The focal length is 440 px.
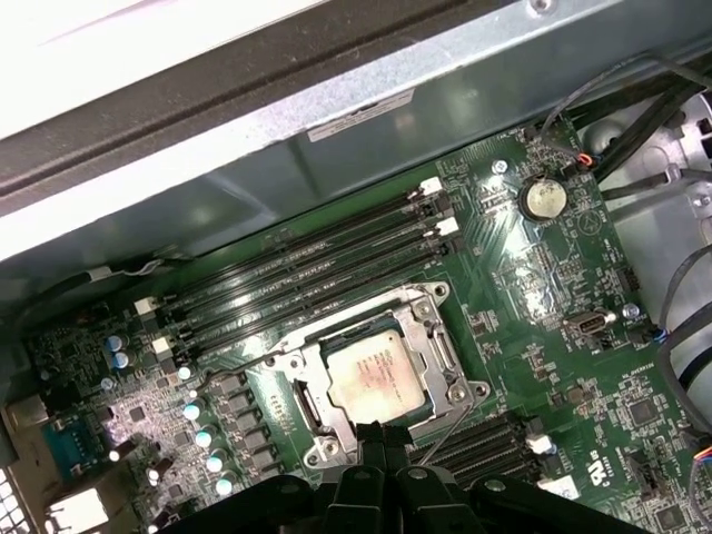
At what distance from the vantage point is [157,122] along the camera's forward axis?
74 millimetres

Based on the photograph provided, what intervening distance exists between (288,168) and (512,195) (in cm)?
13.5

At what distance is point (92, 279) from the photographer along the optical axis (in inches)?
7.03

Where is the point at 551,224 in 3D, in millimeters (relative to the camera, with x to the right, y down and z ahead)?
(100, -25, 225)

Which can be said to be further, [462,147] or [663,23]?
[462,147]

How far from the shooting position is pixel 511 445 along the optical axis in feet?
0.729

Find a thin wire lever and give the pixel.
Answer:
[452,427]

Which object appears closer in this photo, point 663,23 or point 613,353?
point 663,23

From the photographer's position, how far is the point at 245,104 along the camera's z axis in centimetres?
7.6

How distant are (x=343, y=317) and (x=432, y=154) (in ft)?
0.305

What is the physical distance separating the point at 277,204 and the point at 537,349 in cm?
15.0

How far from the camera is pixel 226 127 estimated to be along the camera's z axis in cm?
7.6

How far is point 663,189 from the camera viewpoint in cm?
23.9

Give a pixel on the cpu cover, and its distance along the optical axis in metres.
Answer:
(437,338), 0.219 metres

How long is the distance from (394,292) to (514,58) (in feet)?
0.416

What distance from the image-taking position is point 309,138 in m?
0.118

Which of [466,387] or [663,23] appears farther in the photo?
[466,387]

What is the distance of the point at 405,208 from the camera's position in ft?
0.725

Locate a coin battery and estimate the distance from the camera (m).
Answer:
(542,199), 0.219 m

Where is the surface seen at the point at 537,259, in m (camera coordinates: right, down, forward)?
(0.093, -0.007, 0.225)
